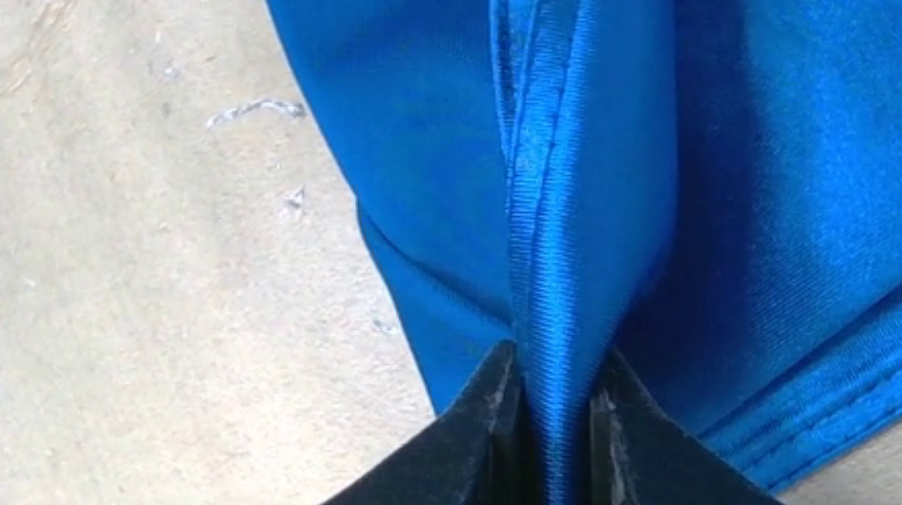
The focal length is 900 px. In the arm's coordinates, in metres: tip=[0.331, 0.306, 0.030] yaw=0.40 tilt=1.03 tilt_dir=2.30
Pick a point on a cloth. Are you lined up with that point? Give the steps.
Cloth: at (798, 46)
Going straight down, the gripper lands at: (592, 352)
Error right in the picture ≈ 0.040 m
Error up in the picture ≈ 0.050 m
Picture right, in the arm's axes = (cos(yaw), sin(yaw)) = (cos(0.40), sin(0.40)) = (0.921, 0.389)
Picture up, in the arm's axes = (-sin(yaw), cos(yaw)) = (-0.389, 0.921)
Move = error right × picture right + error up × picture up = 0.040 × (0.921, 0.389) + 0.050 × (-0.389, 0.921) = (0.017, 0.062) m
New position = tip + move = (0.331, 0.306) + (0.017, 0.062) = (0.348, 0.368) m
Distance to move = √(0.017² + 0.062²) = 0.064 m
Lined up (within 0.02 m)? 0.064 ≥ 0.02, so no
